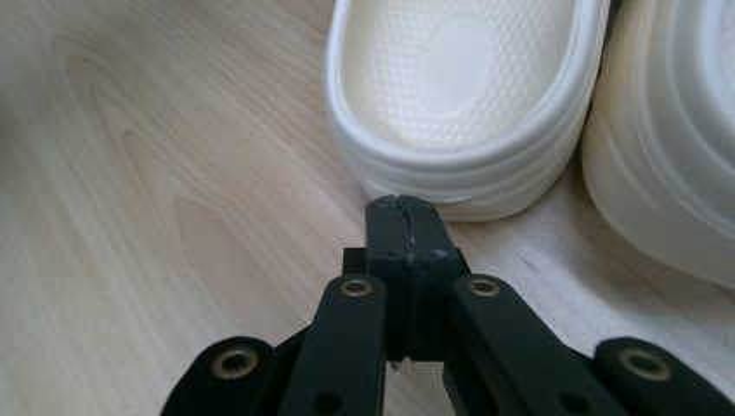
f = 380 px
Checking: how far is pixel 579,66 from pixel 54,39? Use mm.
I'd say 308 mm.
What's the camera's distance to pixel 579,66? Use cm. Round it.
About 11 cm.
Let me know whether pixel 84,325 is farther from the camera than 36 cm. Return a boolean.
false
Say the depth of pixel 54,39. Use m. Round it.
I'd estimate 0.25 m.
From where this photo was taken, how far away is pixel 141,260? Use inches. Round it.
It's roughly 7 in from the lens.
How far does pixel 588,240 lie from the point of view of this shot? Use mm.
Estimated at 128 mm.
